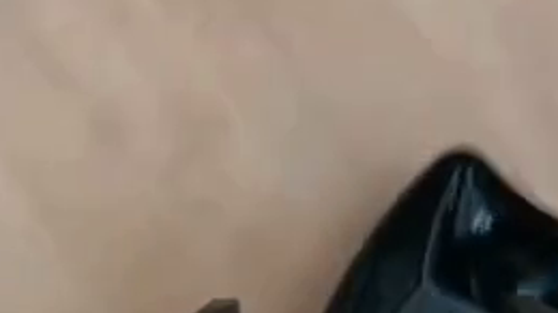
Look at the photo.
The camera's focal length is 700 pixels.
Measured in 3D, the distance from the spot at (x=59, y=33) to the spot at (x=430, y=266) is 9.4cm.
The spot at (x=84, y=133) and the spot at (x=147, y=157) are 1.4cm apart.
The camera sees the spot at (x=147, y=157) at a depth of 15.3cm.
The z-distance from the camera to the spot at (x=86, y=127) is 15.1cm.
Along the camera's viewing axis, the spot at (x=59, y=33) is 15.4cm out.
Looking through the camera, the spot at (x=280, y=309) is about 15.3cm away.
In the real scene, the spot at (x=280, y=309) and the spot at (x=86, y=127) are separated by 5.8cm, point to point.
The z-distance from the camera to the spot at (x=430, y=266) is 14.3cm.
